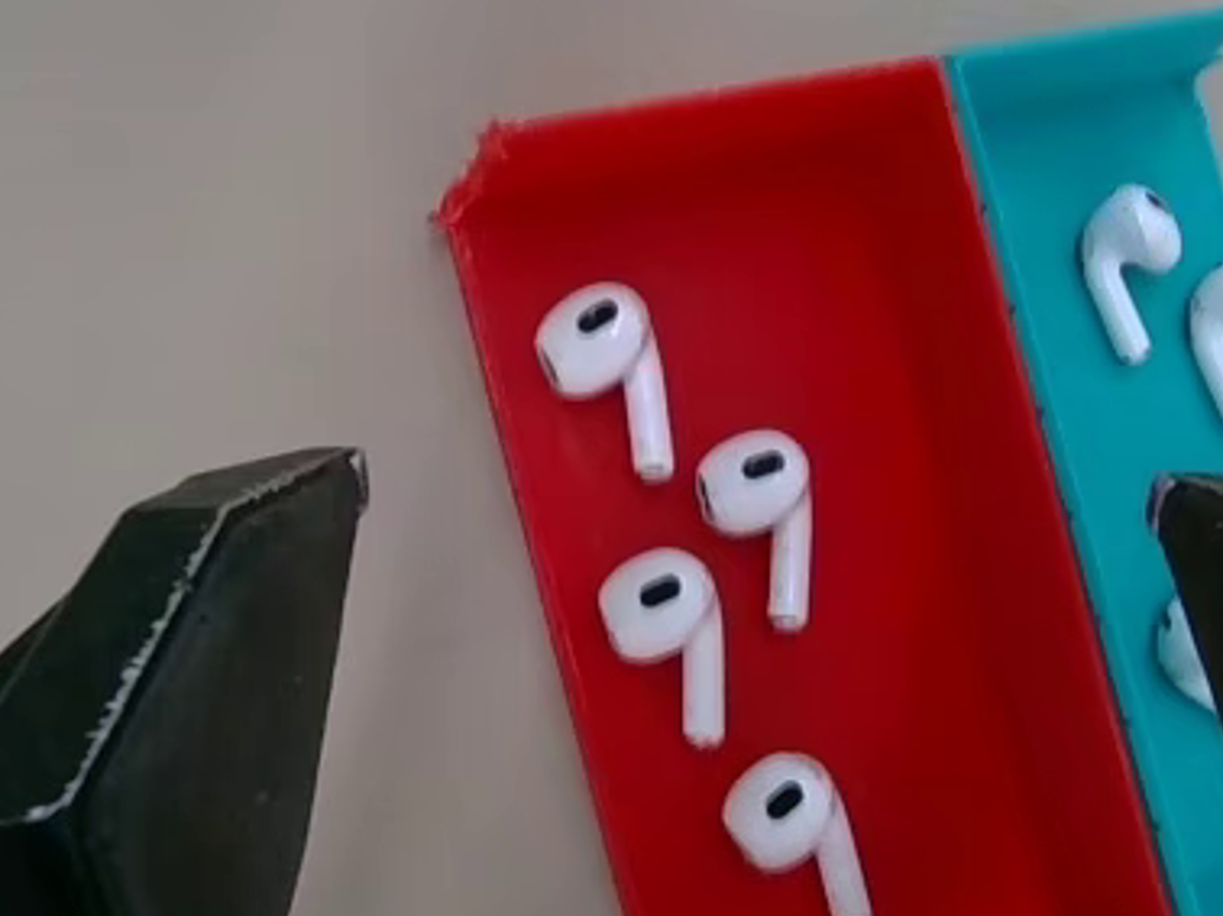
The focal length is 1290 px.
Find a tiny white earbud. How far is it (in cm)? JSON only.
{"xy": [781, 814], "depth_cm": 20.0}
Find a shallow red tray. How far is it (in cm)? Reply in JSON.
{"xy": [797, 231], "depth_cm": 21.6}
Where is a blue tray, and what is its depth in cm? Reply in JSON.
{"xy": [1085, 111], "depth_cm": 23.8}
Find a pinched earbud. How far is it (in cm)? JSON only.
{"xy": [752, 474], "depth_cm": 20.4}
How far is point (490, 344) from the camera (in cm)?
19.7
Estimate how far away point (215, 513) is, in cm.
7.7
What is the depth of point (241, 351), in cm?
18.7
